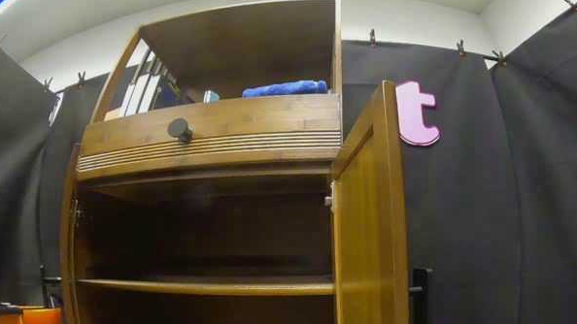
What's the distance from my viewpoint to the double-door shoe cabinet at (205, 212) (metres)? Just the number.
0.883
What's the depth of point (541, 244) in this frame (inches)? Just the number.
28.1
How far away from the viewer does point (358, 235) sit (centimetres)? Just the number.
32.7
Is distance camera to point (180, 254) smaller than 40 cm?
No.
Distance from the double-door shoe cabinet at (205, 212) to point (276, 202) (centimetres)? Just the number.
21.5
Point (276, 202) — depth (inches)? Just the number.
34.2
